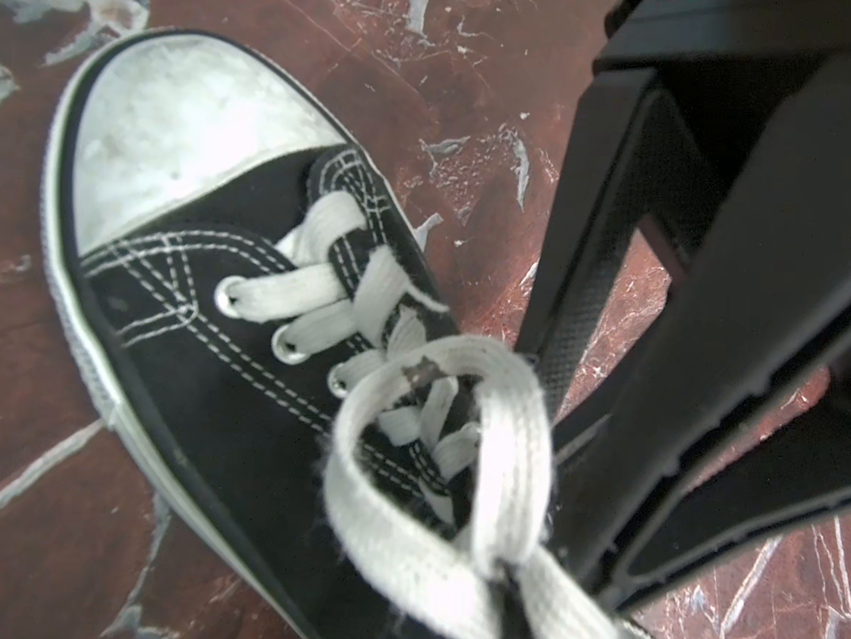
- For the hand to aim right at the shoe near 200,201, up or down according to its camera?
- In the picture, up.
- From the wrist camera view, how far is the scuffed white toe cap near 190,111 from the fingertips? A rough figure will do.
- Around 128 millimetres, I'd say.
- How far in the gripper's pointing direction does the shoe near 200,201 lie beyond the fingertips? A rough figure will do.
- About 55 millimetres along the axis.
